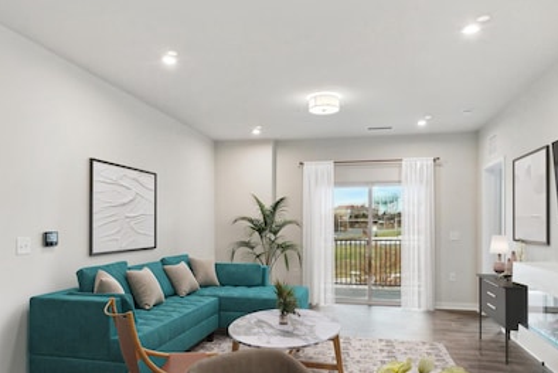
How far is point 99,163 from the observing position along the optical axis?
13.0 feet

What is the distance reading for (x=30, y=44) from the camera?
324cm

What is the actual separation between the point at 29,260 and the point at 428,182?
210 inches

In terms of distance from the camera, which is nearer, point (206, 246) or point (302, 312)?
point (302, 312)

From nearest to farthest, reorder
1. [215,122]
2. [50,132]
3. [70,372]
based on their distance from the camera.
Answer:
[70,372] < [50,132] < [215,122]

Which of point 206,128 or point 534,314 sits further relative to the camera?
point 206,128

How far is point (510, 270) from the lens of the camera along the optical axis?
429cm

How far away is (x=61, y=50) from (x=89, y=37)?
421 mm

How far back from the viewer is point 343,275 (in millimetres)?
6771

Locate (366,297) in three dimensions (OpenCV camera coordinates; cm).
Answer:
(141, 181, 663)

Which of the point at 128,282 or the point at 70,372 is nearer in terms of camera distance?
the point at 70,372

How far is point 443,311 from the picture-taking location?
604 cm

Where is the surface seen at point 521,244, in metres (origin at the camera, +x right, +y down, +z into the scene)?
(2.55, 0.62, 4.37)

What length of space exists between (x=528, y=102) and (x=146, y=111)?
410 cm

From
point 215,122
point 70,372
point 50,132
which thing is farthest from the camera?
point 215,122

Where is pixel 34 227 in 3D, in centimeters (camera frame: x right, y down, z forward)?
(-191, 33, 318)

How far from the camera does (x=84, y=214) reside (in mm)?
3766

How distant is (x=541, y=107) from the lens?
3.98 metres

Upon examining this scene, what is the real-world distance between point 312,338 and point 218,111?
10.7 feet

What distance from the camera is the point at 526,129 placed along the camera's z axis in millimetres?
4351

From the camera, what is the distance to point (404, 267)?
627 centimetres

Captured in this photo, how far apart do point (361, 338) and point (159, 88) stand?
11.4 ft

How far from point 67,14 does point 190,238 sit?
367 cm
